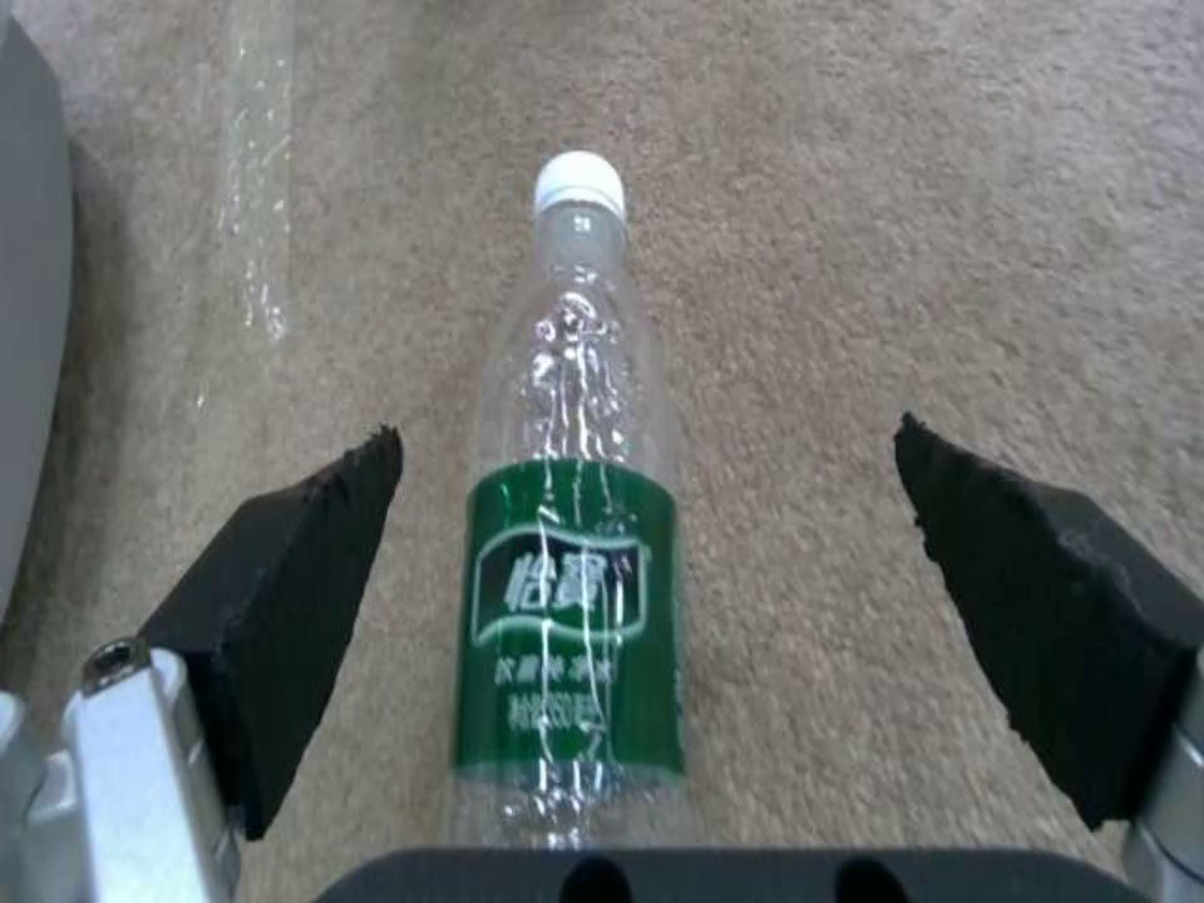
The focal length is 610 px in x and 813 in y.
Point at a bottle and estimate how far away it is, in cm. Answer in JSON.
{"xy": [566, 748], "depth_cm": 13.0}
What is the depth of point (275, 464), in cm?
24.4
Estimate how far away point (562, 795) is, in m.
0.131
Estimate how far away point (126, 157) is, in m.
0.330
